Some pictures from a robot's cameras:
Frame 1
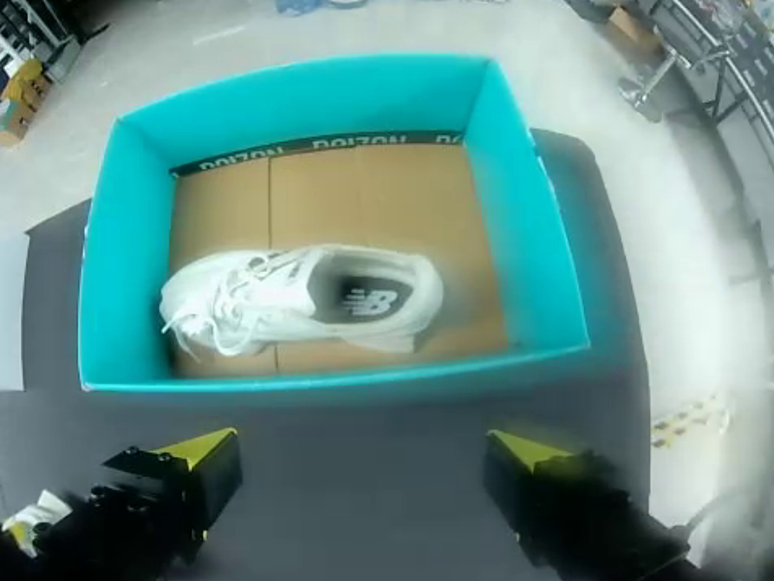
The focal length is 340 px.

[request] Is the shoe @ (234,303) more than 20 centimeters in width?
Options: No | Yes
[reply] No
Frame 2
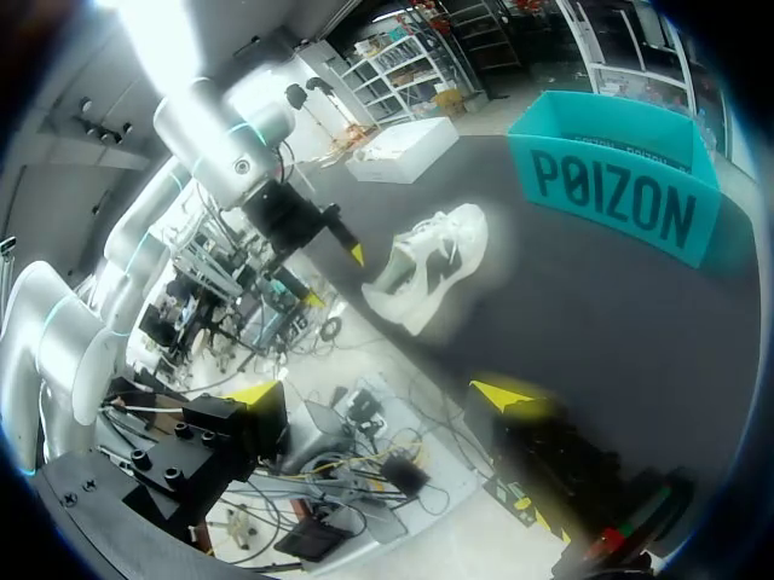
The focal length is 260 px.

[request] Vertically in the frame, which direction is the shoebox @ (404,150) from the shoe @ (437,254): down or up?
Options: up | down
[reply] up
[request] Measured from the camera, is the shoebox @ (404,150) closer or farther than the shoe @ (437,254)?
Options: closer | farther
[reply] farther
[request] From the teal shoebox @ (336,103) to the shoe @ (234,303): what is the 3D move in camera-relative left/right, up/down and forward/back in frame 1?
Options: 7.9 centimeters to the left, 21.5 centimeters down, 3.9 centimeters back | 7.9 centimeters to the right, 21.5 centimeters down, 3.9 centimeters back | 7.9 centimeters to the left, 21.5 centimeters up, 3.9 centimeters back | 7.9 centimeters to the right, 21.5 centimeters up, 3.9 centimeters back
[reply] 7.9 centimeters to the left, 21.5 centimeters down, 3.9 centimeters back
